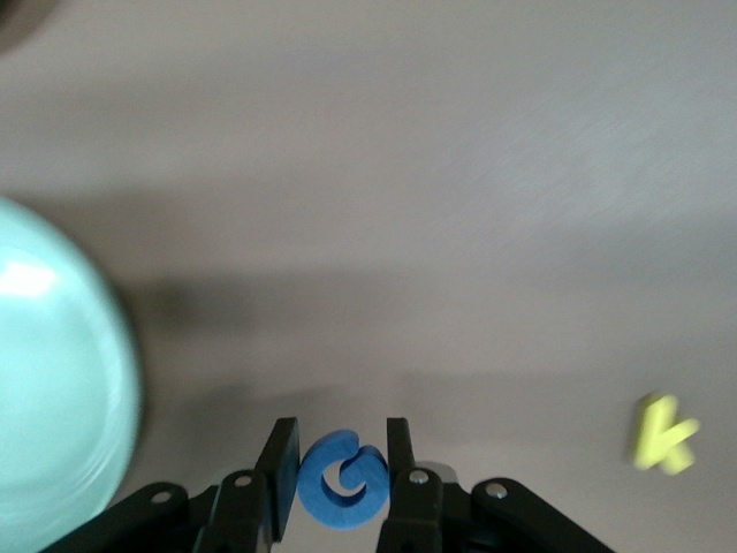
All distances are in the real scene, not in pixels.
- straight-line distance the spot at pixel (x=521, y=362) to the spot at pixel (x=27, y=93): 29.2 centimetres
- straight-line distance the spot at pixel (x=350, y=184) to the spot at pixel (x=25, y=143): 17.6 centimetres
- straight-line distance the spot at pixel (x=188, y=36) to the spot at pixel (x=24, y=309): 16.7 centimetres
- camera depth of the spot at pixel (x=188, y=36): 22.6 centimetres
